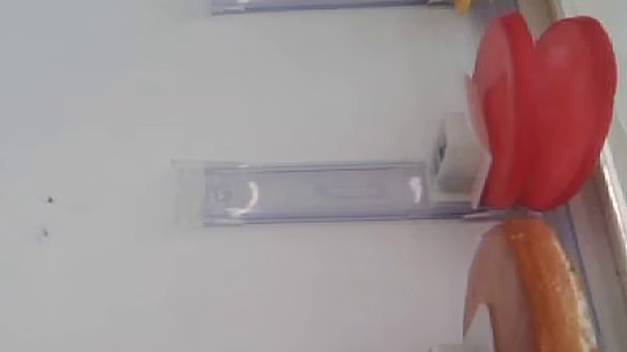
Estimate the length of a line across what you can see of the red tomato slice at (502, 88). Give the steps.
Actual size ~ 7.7 cm
Edges: (500, 206), (504, 16)
Apparent size = sqrt((504 - 500)**2 + (206 - 16)**2) = 190 px
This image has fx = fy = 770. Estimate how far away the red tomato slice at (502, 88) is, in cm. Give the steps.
Distance = focal length * actual size / apparent size = 770 * 7.7 / 190 = 31.2 cm
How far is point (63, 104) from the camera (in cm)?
41.9
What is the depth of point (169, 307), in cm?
35.2
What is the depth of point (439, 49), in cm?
42.3
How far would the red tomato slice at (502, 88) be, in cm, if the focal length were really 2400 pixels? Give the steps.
Distance = focal length * actual size / apparent size = 2400 * 7.7 / 190 = 97.3 cm
